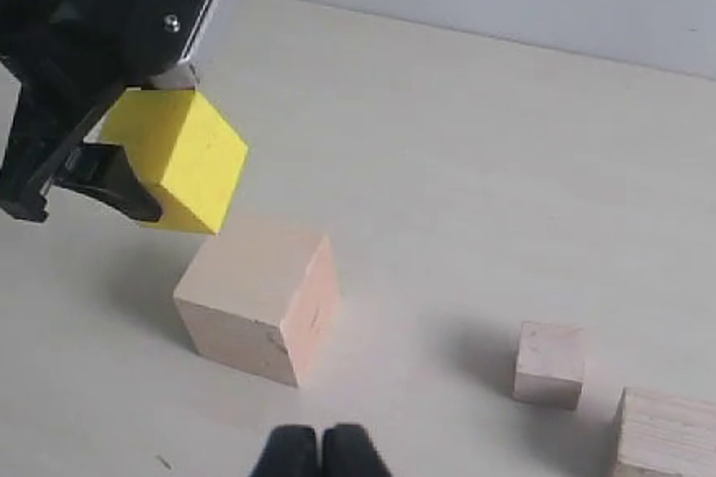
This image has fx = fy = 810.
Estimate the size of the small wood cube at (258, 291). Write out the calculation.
True size: about 10.8 cm
Edge pixels: (234, 366), (282, 221)
Size in pixels = sqrt((282 - 234)^2 + (366 - 221)^2) = 153 px
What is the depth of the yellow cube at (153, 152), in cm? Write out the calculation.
True size: about 7.3 cm
Edge pixels: (100, 136), (238, 178)
Size in pixels = sqrt((238 - 100)^2 + (178 - 136)^2) = 144 px
Distance = focal length * true size / size in pixels = 810 * 7.3 / 144 = 41.1 cm
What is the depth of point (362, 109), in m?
0.724
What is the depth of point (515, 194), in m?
0.638
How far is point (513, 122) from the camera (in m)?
0.686
